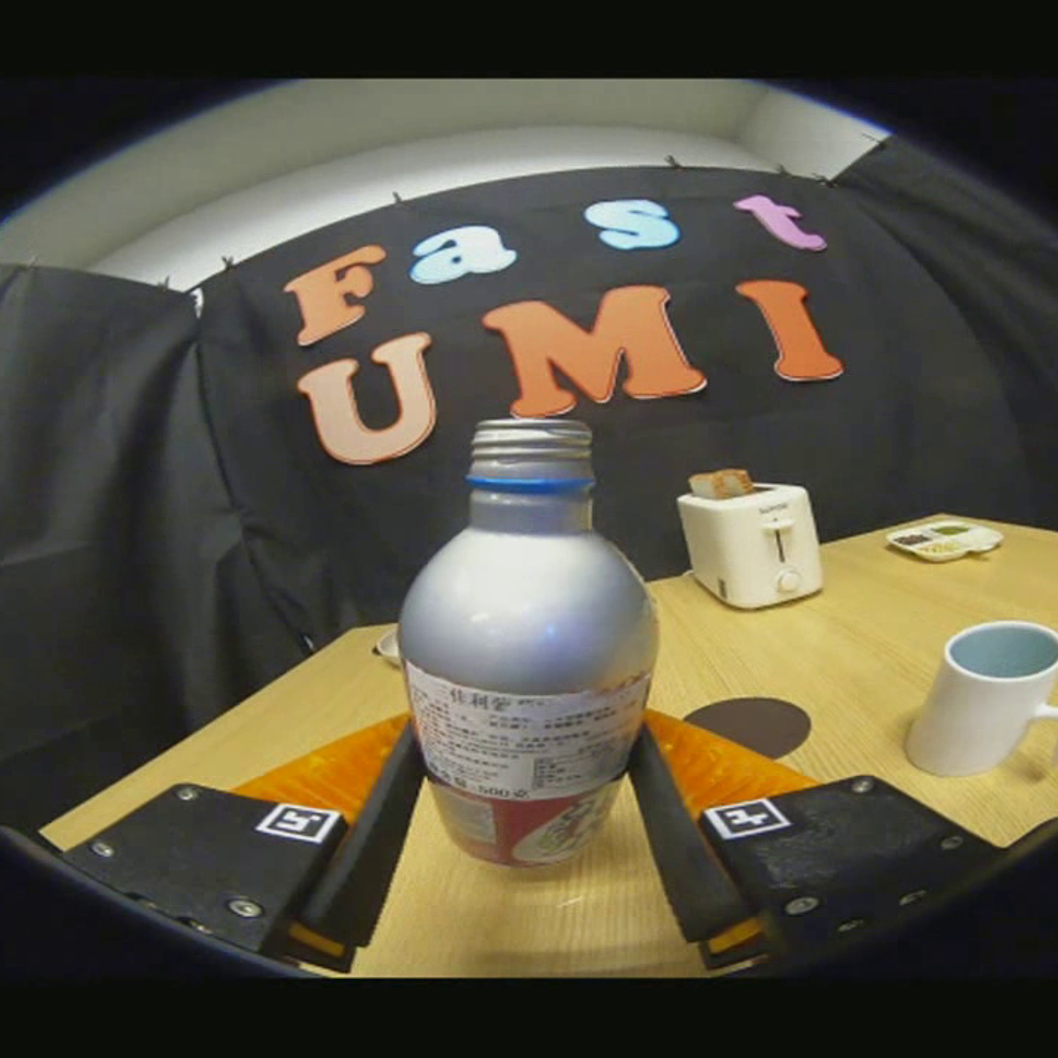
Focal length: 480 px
the bottle is the destination; in depth from the camera, the white toaster goes closer
Sliding the dark round coaster @ (748, 726) over to the white toaster would move it in the image in this vertical direction: up.
Given the location of the bottle @ (528, 663), the move that brings the dark round coaster @ (748, 726) there in camera terms is 18.0 centimetres left, 13.0 centimetres up and 21.9 centimetres back.
If the bottle were picked up and set down at the white toaster, it would have traveled across the image to the right.
